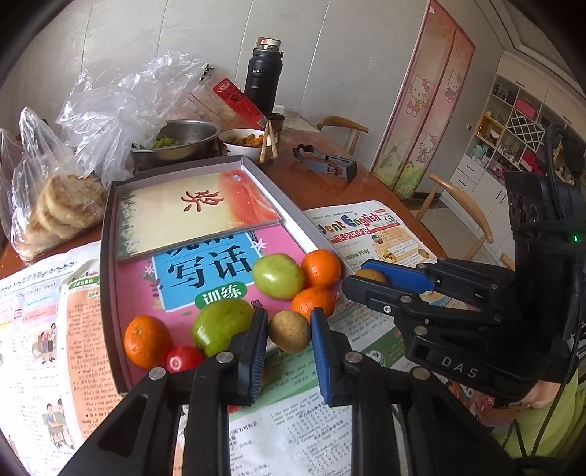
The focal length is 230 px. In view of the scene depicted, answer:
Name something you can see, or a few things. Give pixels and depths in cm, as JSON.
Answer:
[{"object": "black flask", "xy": [263, 75], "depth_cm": 48.5}, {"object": "red tomato", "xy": [185, 359], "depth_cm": 13.0}, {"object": "grey box tray", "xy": [106, 256], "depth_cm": 17.5}, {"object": "small brown fruit", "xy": [289, 331], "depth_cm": 10.8}, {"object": "steel bowl", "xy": [175, 141], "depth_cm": 37.8}]

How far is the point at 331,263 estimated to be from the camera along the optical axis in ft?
0.676

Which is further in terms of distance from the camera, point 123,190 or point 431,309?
point 123,190

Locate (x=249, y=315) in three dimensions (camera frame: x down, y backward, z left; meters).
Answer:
(0.044, -0.161, 0.030)

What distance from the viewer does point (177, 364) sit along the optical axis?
4.97 inches

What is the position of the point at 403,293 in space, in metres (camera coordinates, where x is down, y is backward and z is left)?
(0.023, -0.122, -0.069)

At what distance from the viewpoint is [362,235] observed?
32.4 centimetres

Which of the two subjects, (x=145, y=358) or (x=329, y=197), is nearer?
(x=145, y=358)

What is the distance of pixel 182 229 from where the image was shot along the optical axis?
9.25 inches

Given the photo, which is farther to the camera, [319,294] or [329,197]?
[329,197]

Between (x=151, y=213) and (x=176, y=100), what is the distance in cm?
25.2

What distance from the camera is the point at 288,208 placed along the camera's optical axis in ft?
0.919

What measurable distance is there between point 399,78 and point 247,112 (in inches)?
55.62

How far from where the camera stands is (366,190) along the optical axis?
0.441 m

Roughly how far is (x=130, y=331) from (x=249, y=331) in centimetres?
10.3

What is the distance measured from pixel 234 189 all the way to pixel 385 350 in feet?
0.932

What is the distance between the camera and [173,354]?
13.0cm

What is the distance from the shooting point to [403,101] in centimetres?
121.5
